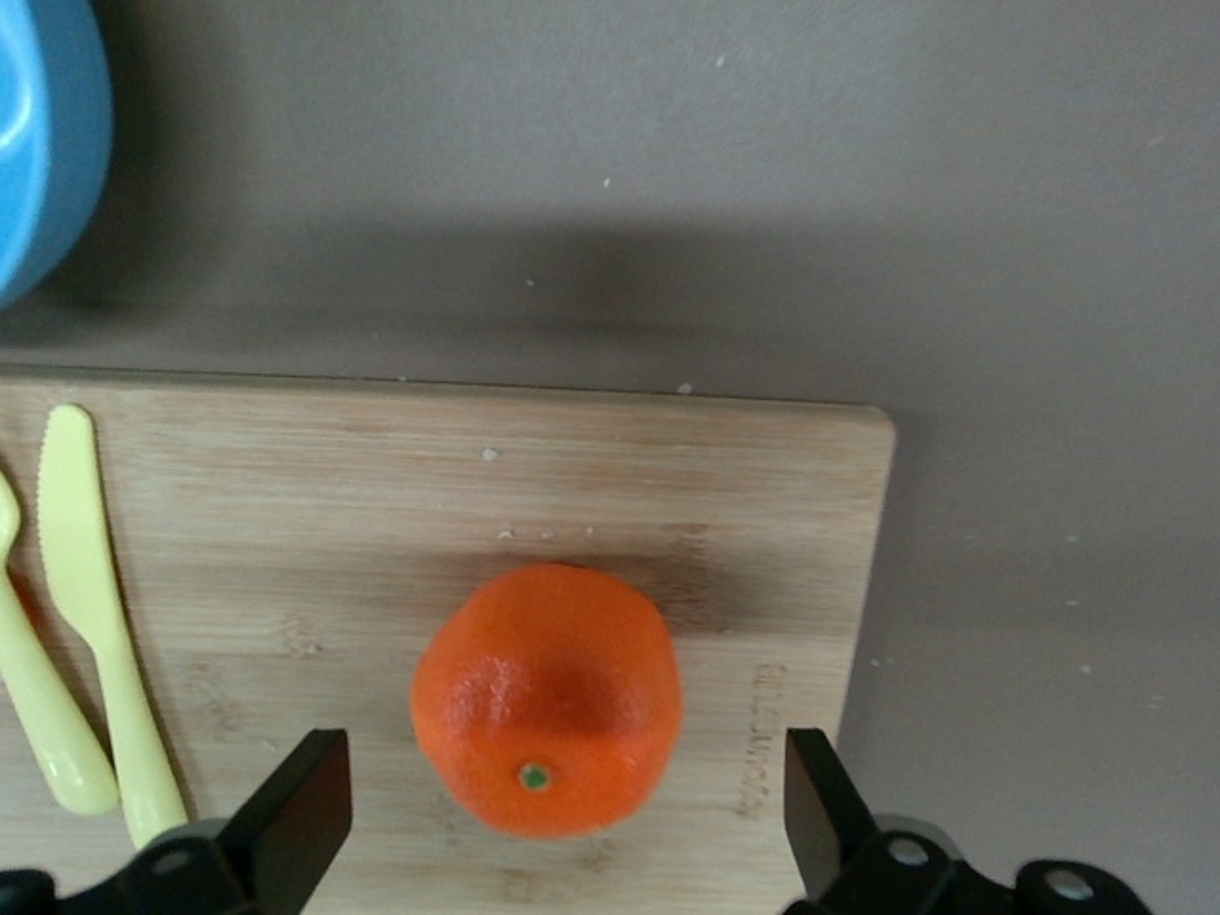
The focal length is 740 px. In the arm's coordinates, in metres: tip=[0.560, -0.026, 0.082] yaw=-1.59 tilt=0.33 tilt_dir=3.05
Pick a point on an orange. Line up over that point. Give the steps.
Orange: pixel (544, 687)
Going straight down, the gripper lands at: (573, 702)
Error right in the image ≈ -0.007 m
Error up in the image ≈ 0.003 m
Image right, in the arm's axes = (cos(yaw), sin(yaw)) = (cos(-1.59), sin(-1.59)) = (-0.019, -1.000)
Image up, in the arm's axes = (-sin(yaw), cos(yaw)) = (1.000, -0.019)
Move = error right * image right + error up * image up = -0.007 * (-0.019, -1.000) + 0.003 * (1.000, -0.019) = (0.003, 0.007) m
New position = tip + move = (0.560, -0.026) + (0.003, 0.007) = (0.563, -0.019) m
Length of the move = sqrt(0.003^2 + 0.007^2) = 0.008 m
Lined up before the move (within 0.02 m)? 0.008 < 0.02, so yes
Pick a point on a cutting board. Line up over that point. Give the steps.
Cutting board: pixel (302, 525)
Going straight down, the gripper lands at: (573, 702)
Error right in the image ≈ -0.085 m
Error up in the image ≈ 0.018 m
Image right, in the arm's axes = (cos(yaw), sin(yaw)) = (cos(-1.59), sin(-1.59)) = (-0.019, -1.000)
Image up, in the arm's axes = (-sin(yaw), cos(yaw)) = (1.000, -0.019)
Move = error right * image right + error up * image up = -0.085 * (-0.019, -1.000) + 0.018 * (1.000, -0.019) = (0.020, 0.085) m
New position = tip + move = (0.560, -0.026) + (0.020, 0.085) = (0.580, 0.059) m
Length of the move = sqrt(0.020^2 + 0.085^2) = 0.087 m
Lined up before the move (within 0.02 m)? 0.087 >= 0.02, so no
